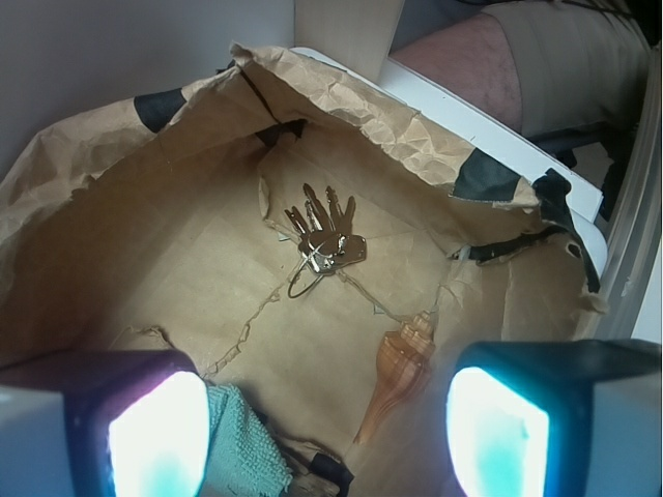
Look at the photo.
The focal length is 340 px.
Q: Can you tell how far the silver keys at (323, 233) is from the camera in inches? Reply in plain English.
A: Close to 9.0 in.
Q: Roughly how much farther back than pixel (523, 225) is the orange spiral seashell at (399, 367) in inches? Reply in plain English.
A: 1.5 in.
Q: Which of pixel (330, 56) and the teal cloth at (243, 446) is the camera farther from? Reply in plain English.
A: Pixel (330, 56), I'd say.
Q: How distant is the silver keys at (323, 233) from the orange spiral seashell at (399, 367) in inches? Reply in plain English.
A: It comes to 3.8 in.
